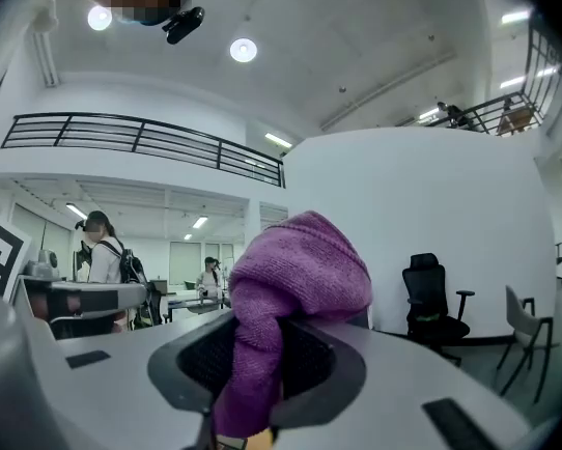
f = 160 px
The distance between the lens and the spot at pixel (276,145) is 555 cm.
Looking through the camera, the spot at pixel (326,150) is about 272 cm away.
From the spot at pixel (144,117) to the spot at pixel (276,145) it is 438 cm.
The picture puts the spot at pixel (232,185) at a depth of 267 cm.
